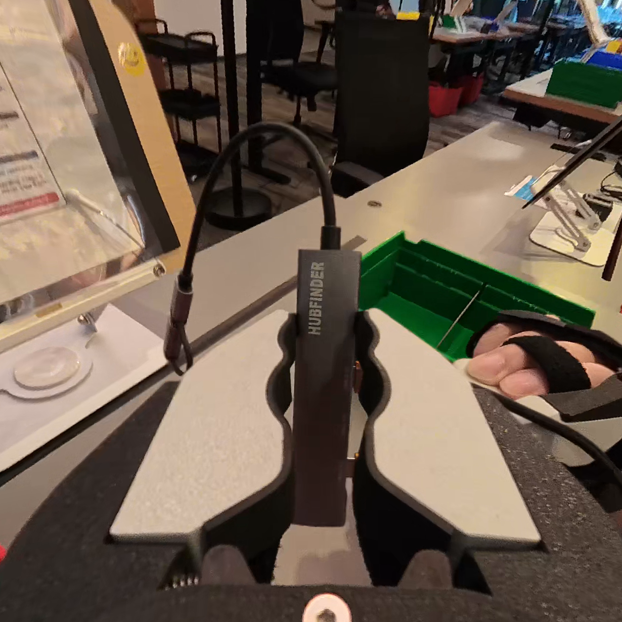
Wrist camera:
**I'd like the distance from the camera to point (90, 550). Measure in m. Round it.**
Around 0.06 meters.

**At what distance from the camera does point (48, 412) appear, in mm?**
That's 420 millimeters.

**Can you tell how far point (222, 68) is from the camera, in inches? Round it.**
Estimated at 196 inches.

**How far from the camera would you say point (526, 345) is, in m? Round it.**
It's about 0.18 meters away.

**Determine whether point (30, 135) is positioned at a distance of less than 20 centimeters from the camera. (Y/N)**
N

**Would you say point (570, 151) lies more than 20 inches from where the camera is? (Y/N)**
Y

